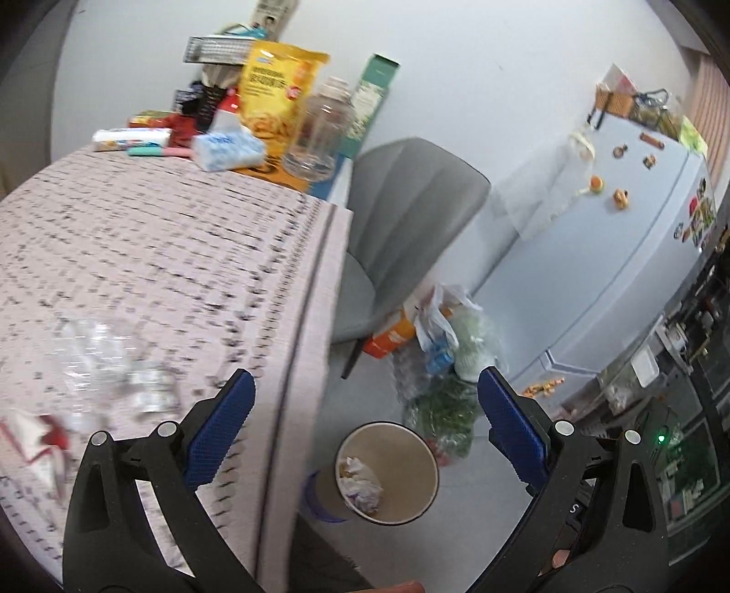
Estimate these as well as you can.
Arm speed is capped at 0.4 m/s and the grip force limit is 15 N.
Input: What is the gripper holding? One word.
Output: Nothing
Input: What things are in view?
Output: Table, chair, fridge, waste bin, plastic bags, clear jar, yellow bag
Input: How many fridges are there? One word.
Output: One
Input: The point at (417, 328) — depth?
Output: Approximately 1118 mm.
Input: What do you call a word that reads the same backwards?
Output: A palindrome
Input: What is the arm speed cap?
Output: The arm speed is capped at 0.4 m/s.
